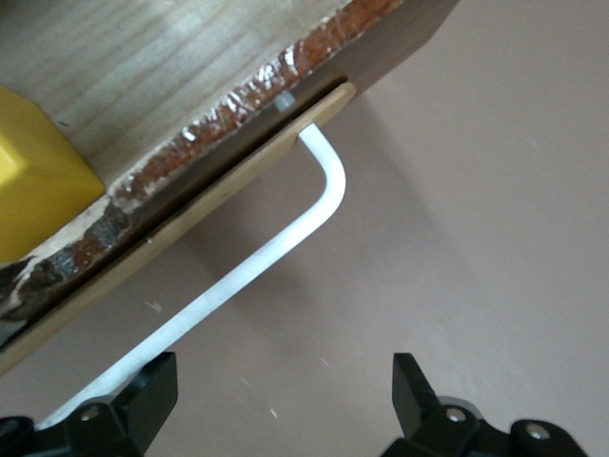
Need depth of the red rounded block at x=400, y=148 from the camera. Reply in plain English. I'd need a view that shows the red rounded block, and this one doesn't.
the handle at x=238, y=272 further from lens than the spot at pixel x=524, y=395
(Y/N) N
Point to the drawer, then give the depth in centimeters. x=144, y=77, 20.2 cm
